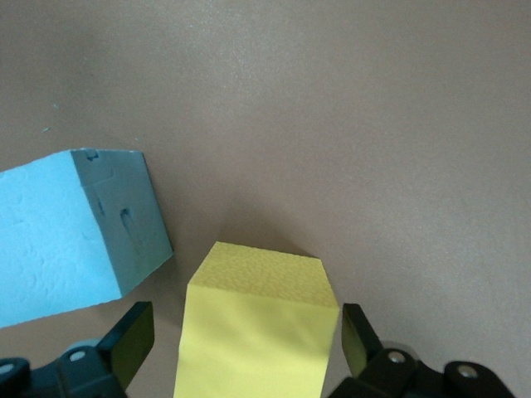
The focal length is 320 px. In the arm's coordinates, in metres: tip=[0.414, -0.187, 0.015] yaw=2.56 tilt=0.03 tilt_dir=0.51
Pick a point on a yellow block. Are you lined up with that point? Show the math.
Yellow block: pixel (262, 310)
Spot straight below the gripper: (247, 324)
Error right in the image ≈ 0.009 m
Error up in the image ≈ 0.026 m
Image right, in the arm's axes = (cos(yaw), sin(yaw)) = (cos(2.56), sin(2.56)) = (-0.836, 0.549)
Image up, in the arm's axes = (-sin(yaw), cos(yaw)) = (-0.549, -0.836)
Move = error right × image right + error up × image up = 0.009 × (-0.836, 0.549) + 0.026 × (-0.549, -0.836) = (-0.022, -0.017) m
Target = tip + move = (0.414, -0.187) + (-0.022, -0.017) = (0.392, -0.204) m
Length of the move = √((-0.022)² + (-0.017)²) = 0.028 m
Lined up (within 0.02 m)? 0.028 ≥ 0.02, so no
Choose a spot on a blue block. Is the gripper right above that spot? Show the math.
Blue block: pixel (84, 236)
Spot straight below the gripper: (247, 324)
Error right in the image ≈ -0.060 m
Error up in the image ≈ 0.054 m
Image right, in the arm's axes = (cos(yaw), sin(yaw)) = (cos(2.56), sin(2.56)) = (-0.836, 0.549)
Image up, in the arm's axes = (-sin(yaw), cos(yaw)) = (-0.549, -0.836)
Move = error right × image right + error up × image up = -0.060 × (-0.836, 0.549) + 0.054 × (-0.549, -0.836) = (0.021, -0.078) m
Target = tip + move = (0.414, -0.187) + (0.021, -0.078) = (0.435, -0.265) m
Length of the move = √(0.021² + (-0.078)²) = 0.081 m
Lined up (within 0.02 m)? 0.081 ≥ 0.02, so no
